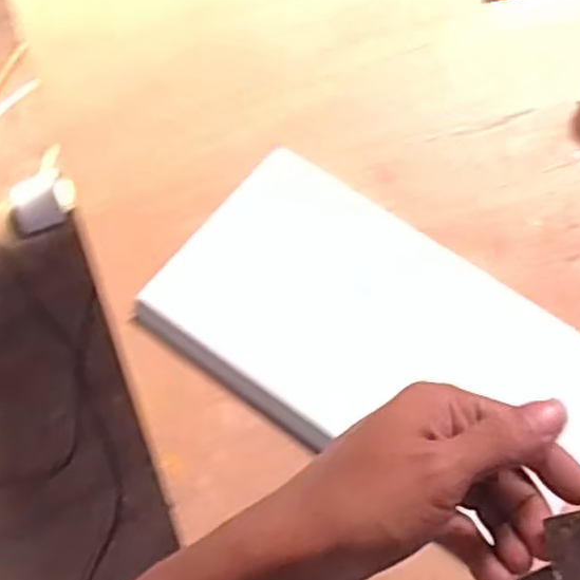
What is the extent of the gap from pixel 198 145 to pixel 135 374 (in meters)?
0.255

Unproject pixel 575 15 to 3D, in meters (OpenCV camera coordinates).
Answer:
(0.302, -0.290, 0.818)

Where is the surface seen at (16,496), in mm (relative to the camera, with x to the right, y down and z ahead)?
(-503, 385, 1495)

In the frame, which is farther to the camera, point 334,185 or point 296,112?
point 296,112

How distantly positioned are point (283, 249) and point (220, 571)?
436mm

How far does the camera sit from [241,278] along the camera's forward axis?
2.286 feet

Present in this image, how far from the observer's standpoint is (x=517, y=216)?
711mm

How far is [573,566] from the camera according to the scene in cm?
31.0

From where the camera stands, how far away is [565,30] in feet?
2.663

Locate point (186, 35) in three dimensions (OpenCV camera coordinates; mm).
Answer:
(-107, -270, 874)

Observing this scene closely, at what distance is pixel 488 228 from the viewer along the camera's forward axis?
0.705 m

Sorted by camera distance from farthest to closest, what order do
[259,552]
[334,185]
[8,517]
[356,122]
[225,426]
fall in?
[8,517], [356,122], [334,185], [225,426], [259,552]

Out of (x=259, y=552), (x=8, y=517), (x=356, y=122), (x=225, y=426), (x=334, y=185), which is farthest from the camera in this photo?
(x=8, y=517)

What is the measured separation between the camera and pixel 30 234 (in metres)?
1.733

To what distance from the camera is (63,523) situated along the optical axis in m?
1.467

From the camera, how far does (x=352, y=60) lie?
84.1 centimetres

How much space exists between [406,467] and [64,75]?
2.148ft

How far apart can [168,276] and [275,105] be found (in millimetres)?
238

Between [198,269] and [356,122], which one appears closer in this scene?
[198,269]

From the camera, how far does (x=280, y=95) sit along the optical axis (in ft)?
2.716

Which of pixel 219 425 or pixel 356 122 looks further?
pixel 356 122

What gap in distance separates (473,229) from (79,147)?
380mm
